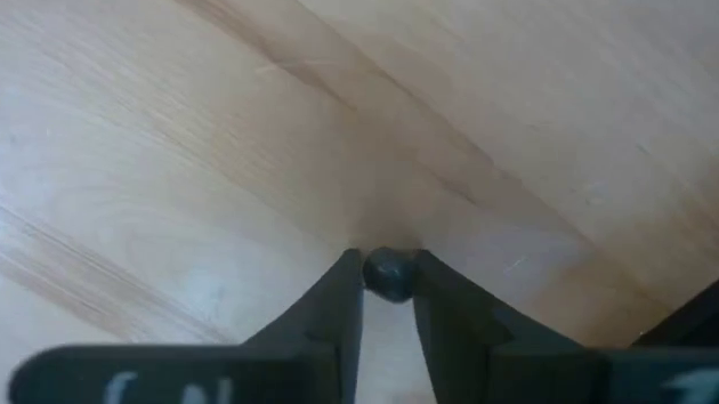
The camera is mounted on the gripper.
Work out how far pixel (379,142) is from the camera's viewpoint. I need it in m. Around 0.094 m
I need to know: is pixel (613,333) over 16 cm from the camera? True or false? False
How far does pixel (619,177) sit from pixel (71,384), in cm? Around 11.5 cm
